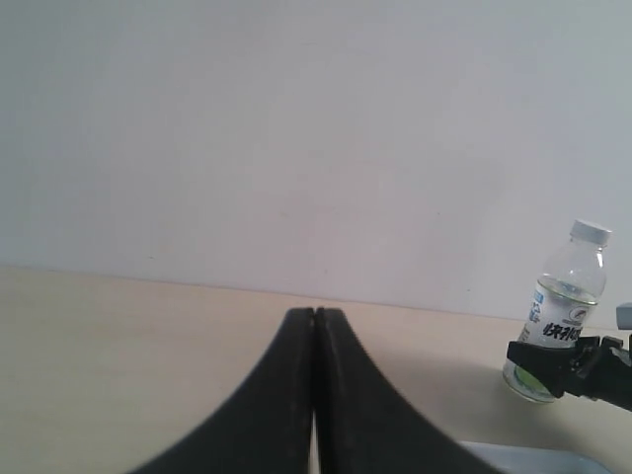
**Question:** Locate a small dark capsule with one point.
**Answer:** I don't see a small dark capsule.

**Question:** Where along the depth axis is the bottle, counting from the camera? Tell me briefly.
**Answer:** It's about 48.5 cm away.

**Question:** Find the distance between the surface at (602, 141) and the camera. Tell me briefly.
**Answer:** The surface at (602, 141) sits about 67.8 cm away.

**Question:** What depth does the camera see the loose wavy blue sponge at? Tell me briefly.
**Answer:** The camera can't see the loose wavy blue sponge from here.

